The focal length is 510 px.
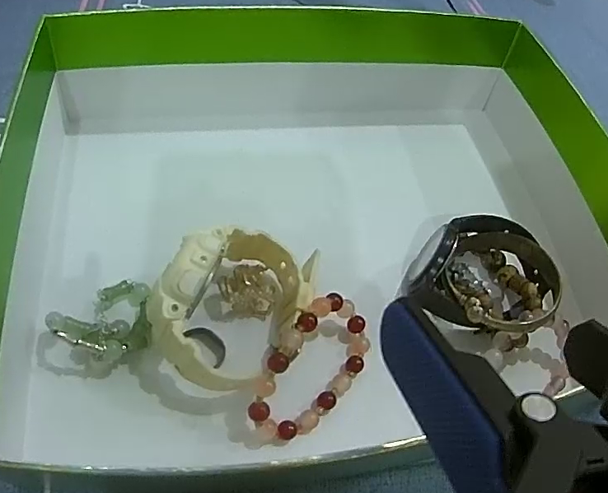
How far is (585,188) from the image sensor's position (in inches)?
9.54

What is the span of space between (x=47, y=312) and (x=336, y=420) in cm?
13.2

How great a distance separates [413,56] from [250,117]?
0.333ft

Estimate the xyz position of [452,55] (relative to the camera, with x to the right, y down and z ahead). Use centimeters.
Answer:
(9.3, -10.7, 27.8)

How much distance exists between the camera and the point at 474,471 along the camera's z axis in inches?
3.17

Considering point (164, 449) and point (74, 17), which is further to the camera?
point (74, 17)

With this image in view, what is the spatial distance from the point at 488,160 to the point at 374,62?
0.10 m

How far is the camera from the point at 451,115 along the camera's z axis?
31.3cm

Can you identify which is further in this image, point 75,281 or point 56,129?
point 56,129

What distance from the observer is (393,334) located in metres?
0.12

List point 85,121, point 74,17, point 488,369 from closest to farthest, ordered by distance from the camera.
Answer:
1. point 488,369
2. point 74,17
3. point 85,121

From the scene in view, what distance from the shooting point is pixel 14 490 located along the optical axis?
158 millimetres

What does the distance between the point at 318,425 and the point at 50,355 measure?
114 millimetres

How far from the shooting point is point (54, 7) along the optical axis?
329 millimetres

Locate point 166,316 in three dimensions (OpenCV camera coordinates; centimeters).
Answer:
(-4.8, 2.6, 17.6)

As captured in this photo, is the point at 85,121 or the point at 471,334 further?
the point at 85,121

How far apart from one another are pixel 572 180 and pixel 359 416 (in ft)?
0.55

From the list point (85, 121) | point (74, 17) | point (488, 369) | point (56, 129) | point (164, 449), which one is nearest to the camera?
point (488, 369)

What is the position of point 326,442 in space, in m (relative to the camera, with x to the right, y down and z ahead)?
(0.013, 0.079, 0.196)

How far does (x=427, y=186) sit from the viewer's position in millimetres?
281

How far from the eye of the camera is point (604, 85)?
0.39 meters

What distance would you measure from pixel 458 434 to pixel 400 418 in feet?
0.41

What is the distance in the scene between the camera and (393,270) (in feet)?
0.81
